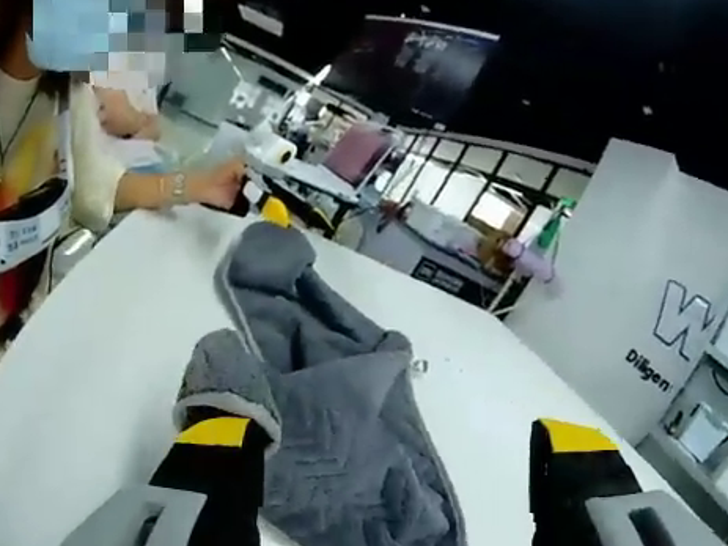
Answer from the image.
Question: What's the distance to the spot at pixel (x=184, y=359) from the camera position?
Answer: 26.0 cm

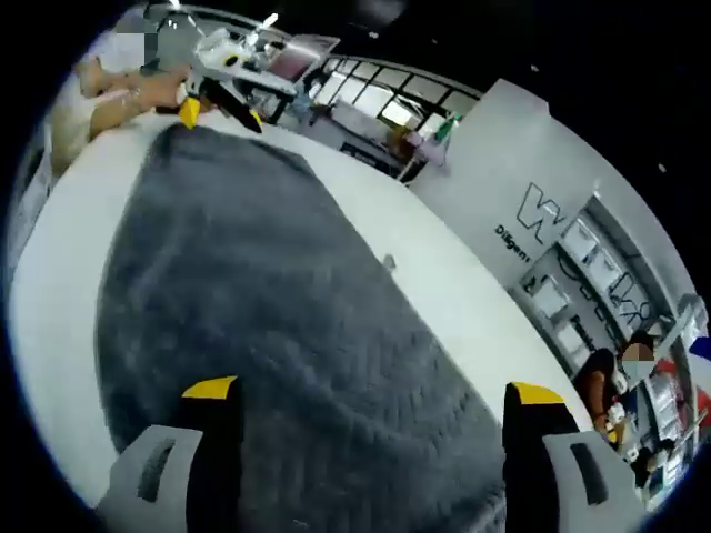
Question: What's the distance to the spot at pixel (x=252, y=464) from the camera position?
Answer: 8.2 cm

